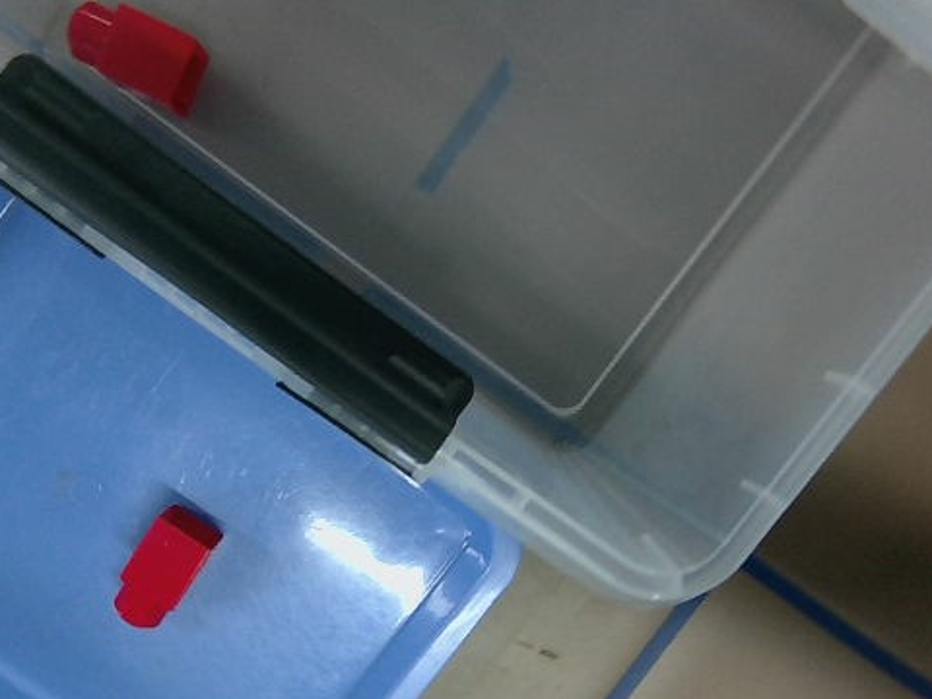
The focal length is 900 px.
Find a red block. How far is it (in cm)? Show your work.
Pixel: (175, 548)
Edges: (128, 619), (197, 516)
Size in pixels = √((197 - 128)² + (619 - 516)²) = 124 px
Actual size ≈ 6.1 cm
Distance = focal length · actual size / size in pixels = 900 · 6.1 / 124 = 44.3 cm
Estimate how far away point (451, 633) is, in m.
0.455
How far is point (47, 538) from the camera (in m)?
0.469
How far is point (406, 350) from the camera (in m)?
0.289
